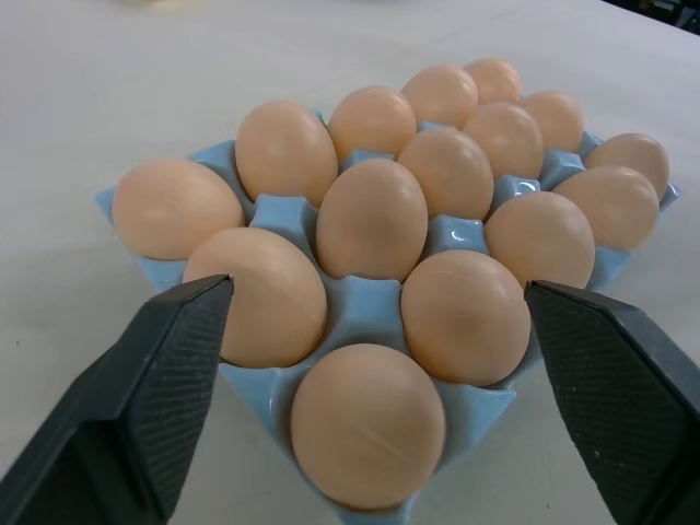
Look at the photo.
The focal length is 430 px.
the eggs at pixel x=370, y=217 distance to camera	0.136 metres
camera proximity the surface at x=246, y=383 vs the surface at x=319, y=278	the surface at x=246, y=383
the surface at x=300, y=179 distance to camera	0.155 metres
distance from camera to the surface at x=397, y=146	0.171 metres
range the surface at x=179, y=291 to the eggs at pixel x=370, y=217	0.069 metres
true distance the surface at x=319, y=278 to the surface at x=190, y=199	0.047 metres
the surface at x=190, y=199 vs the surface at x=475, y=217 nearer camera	the surface at x=190, y=199
